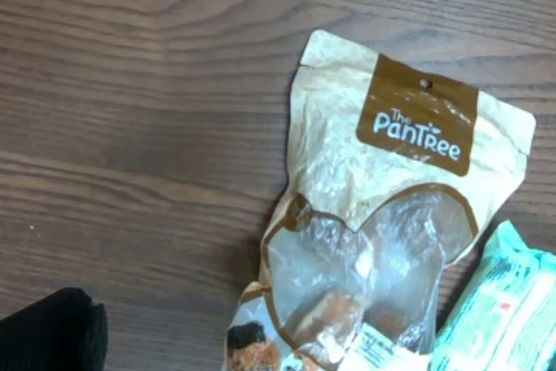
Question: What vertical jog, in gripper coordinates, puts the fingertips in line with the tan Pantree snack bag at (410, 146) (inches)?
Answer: down: 2.2 inches

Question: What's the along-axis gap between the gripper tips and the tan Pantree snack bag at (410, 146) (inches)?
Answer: approx. 7.3 inches

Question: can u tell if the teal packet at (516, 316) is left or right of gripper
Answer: right

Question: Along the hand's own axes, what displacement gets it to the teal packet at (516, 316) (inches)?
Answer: right: 4.2 inches; down: 6.1 inches; forward: 6.1 inches

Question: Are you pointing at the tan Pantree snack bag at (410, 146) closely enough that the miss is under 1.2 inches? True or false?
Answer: false

